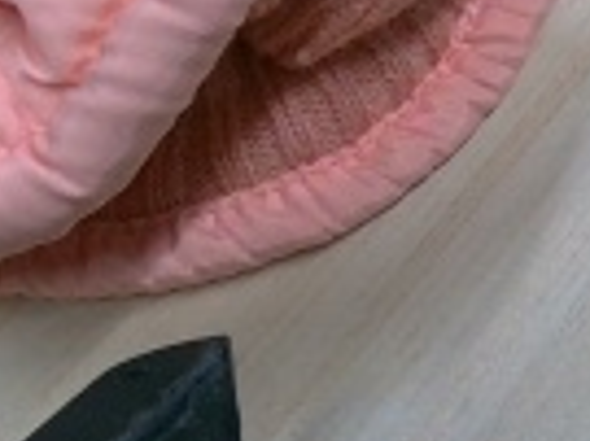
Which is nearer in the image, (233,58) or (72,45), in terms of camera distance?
(72,45)

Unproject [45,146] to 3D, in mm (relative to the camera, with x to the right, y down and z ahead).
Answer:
(-21, -6, 92)

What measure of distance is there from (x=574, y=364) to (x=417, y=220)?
28 millimetres

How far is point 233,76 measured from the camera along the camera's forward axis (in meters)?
0.12

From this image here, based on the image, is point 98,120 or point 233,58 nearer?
point 98,120

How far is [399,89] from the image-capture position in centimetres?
12.4

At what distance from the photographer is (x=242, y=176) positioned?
121 millimetres

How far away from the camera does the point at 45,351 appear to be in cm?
12.2

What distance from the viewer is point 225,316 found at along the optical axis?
0.12m

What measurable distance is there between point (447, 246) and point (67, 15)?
2.00 inches

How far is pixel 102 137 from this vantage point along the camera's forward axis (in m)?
0.09

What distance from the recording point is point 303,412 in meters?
0.11

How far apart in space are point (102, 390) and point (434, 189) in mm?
56

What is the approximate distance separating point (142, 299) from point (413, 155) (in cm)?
3.8

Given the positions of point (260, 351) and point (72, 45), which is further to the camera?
point (260, 351)

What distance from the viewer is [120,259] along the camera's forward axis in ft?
0.40

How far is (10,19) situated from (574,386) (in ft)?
0.22

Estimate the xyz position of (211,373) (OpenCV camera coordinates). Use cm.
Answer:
(-0.7, 1.3, 8.6)

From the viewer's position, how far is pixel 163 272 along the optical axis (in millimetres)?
120

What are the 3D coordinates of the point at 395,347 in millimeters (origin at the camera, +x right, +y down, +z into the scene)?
(12, 15, 112)

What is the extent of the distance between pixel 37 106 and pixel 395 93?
0.05 meters
